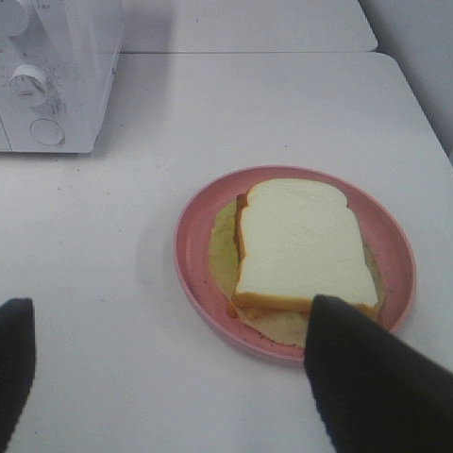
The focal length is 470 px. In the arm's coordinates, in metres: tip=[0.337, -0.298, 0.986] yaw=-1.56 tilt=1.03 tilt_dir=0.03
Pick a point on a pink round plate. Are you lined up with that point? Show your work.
Pink round plate: at (194, 256)
Where the gripper would land if lowered straight down: below the image
Gap right in the image ≈ 0.020 m
Gap up in the image ≈ 0.187 m
Image right, in the arm's axes = (cos(yaw), sin(yaw)) = (cos(-1.56), sin(-1.56)) = (0.011, -1.000)
Image up, in the arm's axes = (-sin(yaw), cos(yaw)) = (1.000, 0.011)
Move = gap right × image right + gap up × image up = 0.020 × (0.011, -1.000) + 0.187 × (1.000, 0.011) = (0.187, -0.018) m
New position = tip + move = (0.337, -0.298) + (0.187, -0.018) = (0.524, -0.316) m
Length of the move = √(0.187² + (-0.018)²) = 0.188 m
Lined up (within 0.02 m)? 0.188 ≥ 0.02, so no
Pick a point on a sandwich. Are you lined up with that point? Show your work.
Sandwich: at (299, 244)
Where the gripper would land if lowered straight down: below the image
Gap right in the image ≈ 0.106 m
Gap up in the image ≈ 0.169 m
Image right, in the arm's axes = (cos(yaw), sin(yaw)) = (cos(-1.56), sin(-1.56)) = (0.011, -1.000)
Image up, in the arm's axes = (-sin(yaw), cos(yaw)) = (1.000, 0.011)
Move = gap right × image right + gap up × image up = 0.106 × (0.011, -1.000) + 0.169 × (1.000, 0.011) = (0.170, -0.104) m
New position = tip + move = (0.337, -0.298) + (0.170, -0.104) = (0.507, -0.402) m
Length of the move = √(0.170² + (-0.104)²) = 0.199 m
Lined up (within 0.02 m)? 0.199 ≥ 0.02, so no
